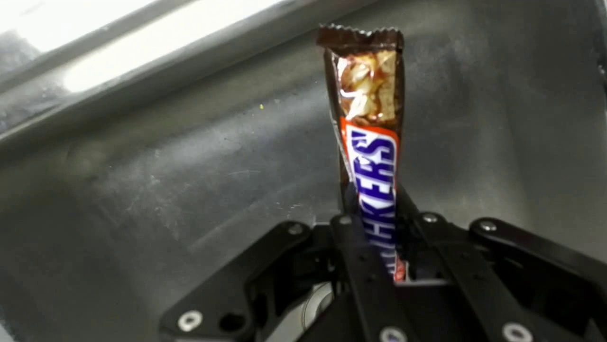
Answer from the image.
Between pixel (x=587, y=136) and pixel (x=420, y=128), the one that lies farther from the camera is pixel (x=420, y=128).
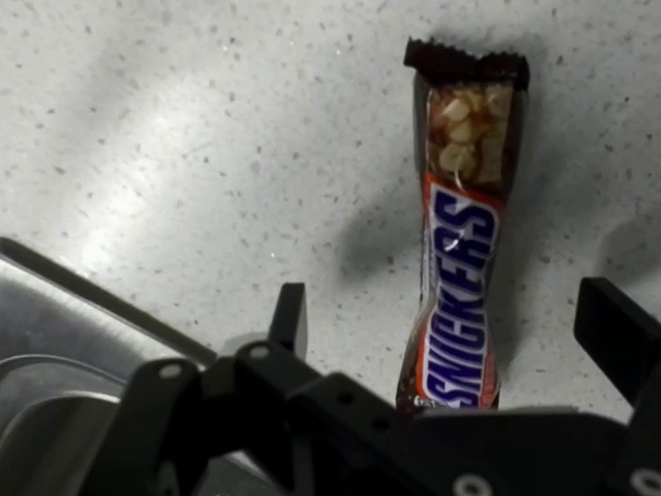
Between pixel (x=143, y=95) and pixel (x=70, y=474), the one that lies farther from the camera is pixel (x=70, y=474).
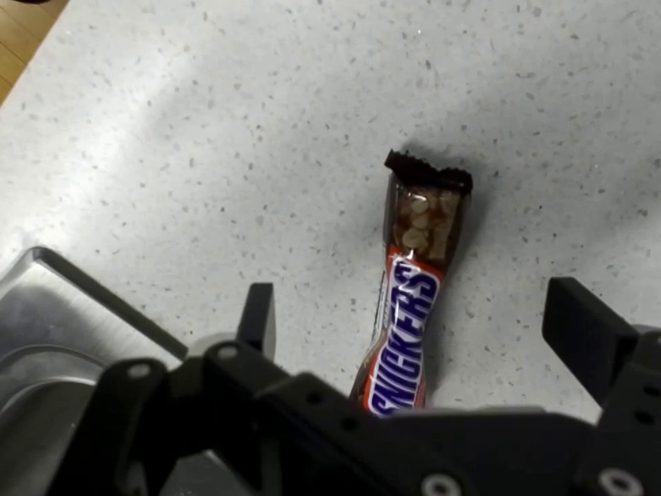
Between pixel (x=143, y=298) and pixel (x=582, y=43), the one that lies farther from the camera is pixel (x=143, y=298).
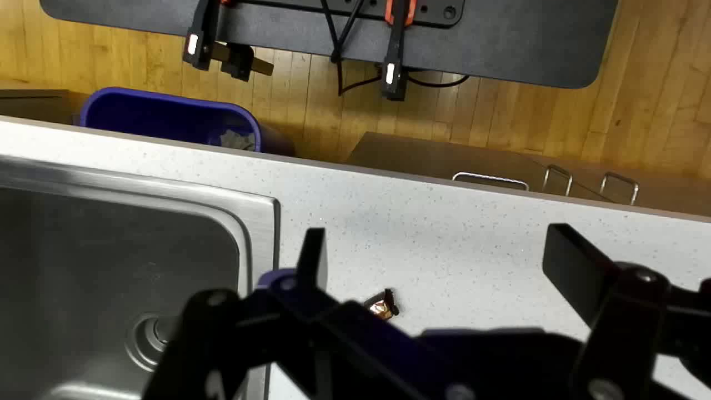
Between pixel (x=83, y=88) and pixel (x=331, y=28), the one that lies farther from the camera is pixel (x=83, y=88).
